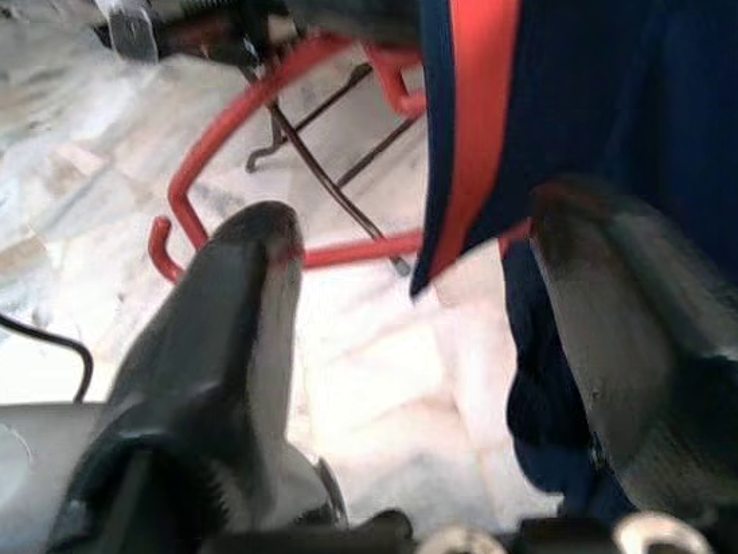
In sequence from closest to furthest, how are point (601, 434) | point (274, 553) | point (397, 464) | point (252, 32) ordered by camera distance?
point (274, 553), point (601, 434), point (252, 32), point (397, 464)

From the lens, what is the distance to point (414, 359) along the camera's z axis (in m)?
0.955

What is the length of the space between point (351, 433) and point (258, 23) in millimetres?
819

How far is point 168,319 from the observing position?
0.066m

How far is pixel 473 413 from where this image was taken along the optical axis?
2.877 ft

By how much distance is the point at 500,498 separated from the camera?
80.1cm

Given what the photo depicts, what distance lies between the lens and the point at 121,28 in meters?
0.161

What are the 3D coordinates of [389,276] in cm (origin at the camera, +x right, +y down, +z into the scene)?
(4.0, -0.2, 107.8)

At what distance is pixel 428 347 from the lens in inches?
37.81

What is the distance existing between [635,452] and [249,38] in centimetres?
15.6

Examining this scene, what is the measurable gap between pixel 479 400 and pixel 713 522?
85.2 cm

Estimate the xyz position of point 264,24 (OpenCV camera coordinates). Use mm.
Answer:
(-32, -78, 163)

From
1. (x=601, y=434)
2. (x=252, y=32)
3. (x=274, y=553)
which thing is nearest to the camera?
(x=274, y=553)

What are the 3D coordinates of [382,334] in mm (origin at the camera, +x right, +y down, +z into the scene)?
(25, 104, 1002)

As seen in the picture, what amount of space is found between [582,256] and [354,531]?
48mm

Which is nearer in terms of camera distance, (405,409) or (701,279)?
(701,279)

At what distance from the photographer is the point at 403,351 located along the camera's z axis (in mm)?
970

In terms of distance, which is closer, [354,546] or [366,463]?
[354,546]

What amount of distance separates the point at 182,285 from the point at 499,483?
2.726 feet

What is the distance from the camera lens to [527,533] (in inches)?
2.43

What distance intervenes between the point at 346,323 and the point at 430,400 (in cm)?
22.8

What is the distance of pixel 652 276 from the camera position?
6.5 centimetres
